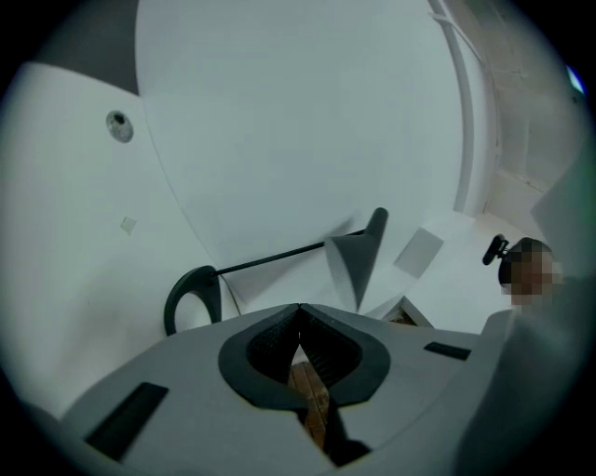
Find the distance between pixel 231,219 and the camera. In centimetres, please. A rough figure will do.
About 31 cm.
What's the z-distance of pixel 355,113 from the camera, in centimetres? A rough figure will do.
Approximately 26 cm.
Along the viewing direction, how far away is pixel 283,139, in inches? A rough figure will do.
Roughly 10 in.
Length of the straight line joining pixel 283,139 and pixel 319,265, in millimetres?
Roughly 370 mm in a straight line.
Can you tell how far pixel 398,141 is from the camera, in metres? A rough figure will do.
I'd estimate 0.32 m.
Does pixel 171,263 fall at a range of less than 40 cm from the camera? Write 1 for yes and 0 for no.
1
